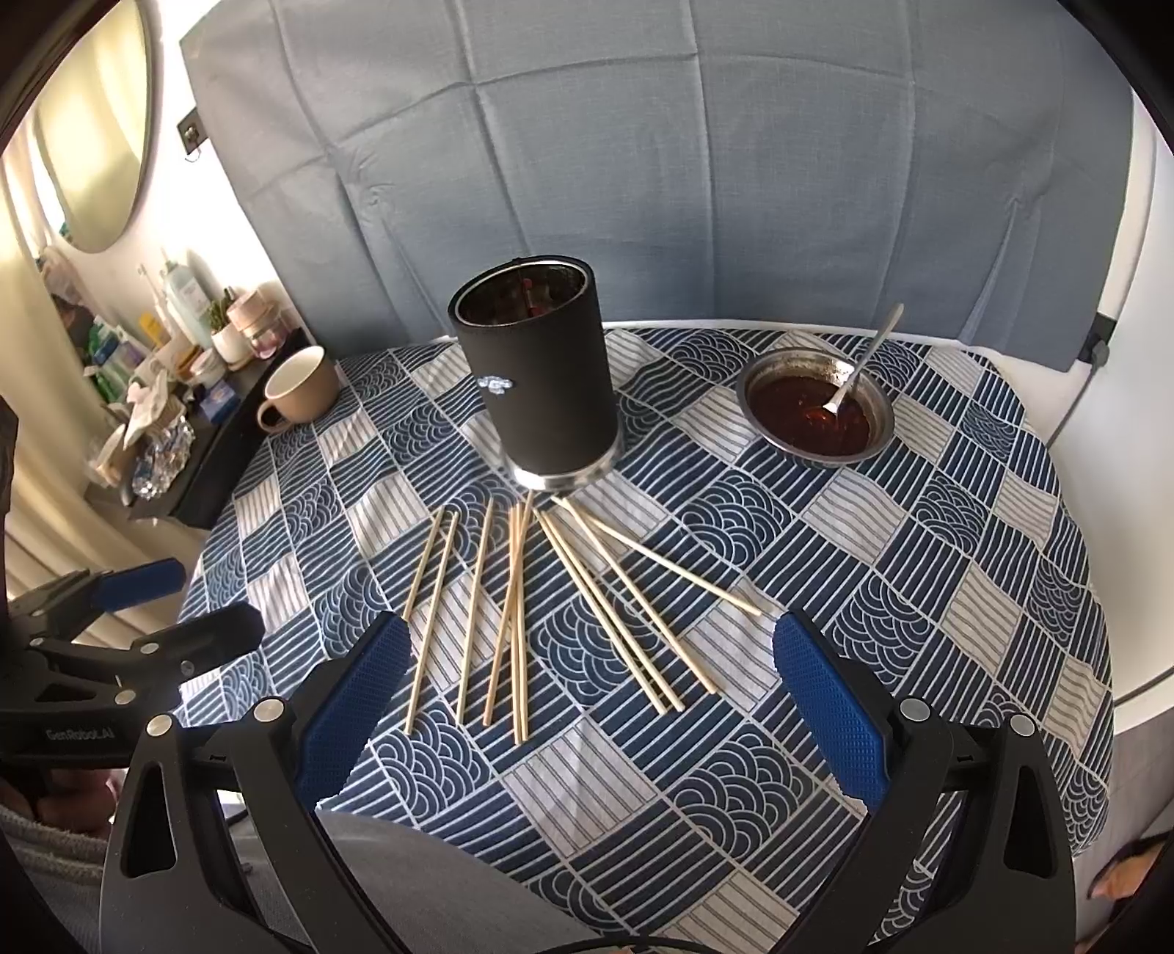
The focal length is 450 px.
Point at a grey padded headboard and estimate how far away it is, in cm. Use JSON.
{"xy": [780, 160], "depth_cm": 30.8}
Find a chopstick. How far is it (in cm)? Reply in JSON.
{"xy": [442, 568], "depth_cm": 34.7}
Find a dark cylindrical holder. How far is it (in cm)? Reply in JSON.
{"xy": [527, 326], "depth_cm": 26.5}
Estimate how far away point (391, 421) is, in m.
0.478
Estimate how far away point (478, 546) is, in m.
0.354
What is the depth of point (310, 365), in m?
0.499
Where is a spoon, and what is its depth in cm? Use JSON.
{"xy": [899, 310], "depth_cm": 34.9}
